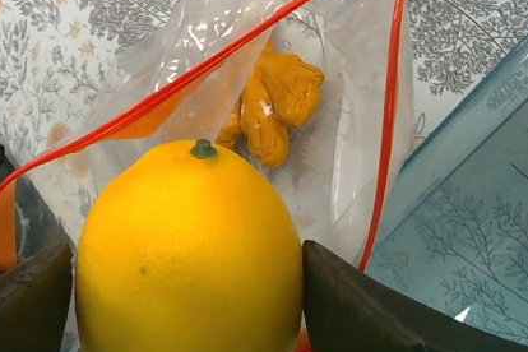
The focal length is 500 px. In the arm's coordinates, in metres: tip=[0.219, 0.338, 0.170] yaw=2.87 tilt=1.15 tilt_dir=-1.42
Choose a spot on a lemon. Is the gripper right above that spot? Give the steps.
Lemon: pixel (191, 260)
Where the gripper would land: (185, 254)
Offset right in the image: about 0.023 m
Offset up in the image: about -0.001 m
Image right, in the arm's axes = (cos(yaw), sin(yaw)) = (cos(2.87), sin(2.87)) = (-0.963, 0.268)
Image up, in the arm's axes = (-sin(yaw), cos(yaw)) = (-0.268, -0.963)
Move = offset right * image right + offset up * image up = 0.023 * (-0.963, 0.268) + (-0.001) * (-0.268, -0.963) = (-0.022, 0.007) m
Goal = tip + move = (0.219, 0.338) + (-0.022, 0.007) = (0.197, 0.345) m
Length of the move = sqrt((-0.022)^2 + 0.007^2) = 0.023 m
Lined up (within 0.02 m)? 0.023 >= 0.02, so no
